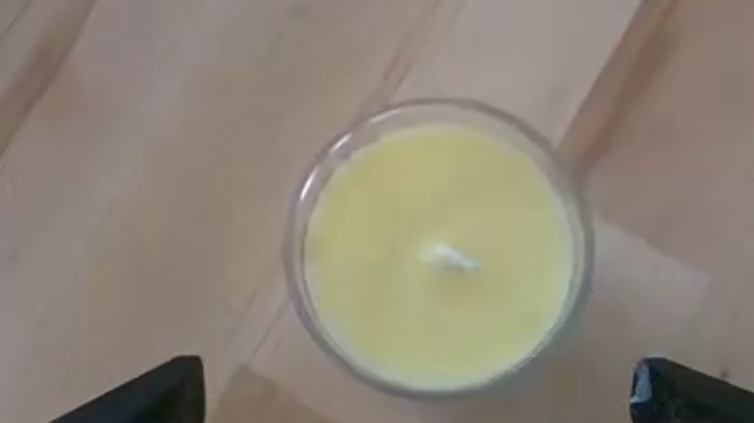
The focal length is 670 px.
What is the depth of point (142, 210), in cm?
16.7
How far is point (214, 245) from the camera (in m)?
0.16
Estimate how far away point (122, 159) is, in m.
0.17
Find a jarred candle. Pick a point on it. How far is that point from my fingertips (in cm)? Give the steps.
Where the fingertips would meet: pixel (417, 392), depth ≈ 11.0 cm
Jarred candle: pixel (440, 243), depth ≈ 11.8 cm
Ahead = object depth − fingertip depth = 11.8 − 11.0 = 0.8 cm
Right of the fingertips ≈ 0.5 cm
Down from the fingertips ≈ -2.5 cm
Distance = √(ahead² + right² + down²) = √(0.8² + 0.5² + (-2.5)²) = 2.7 cm
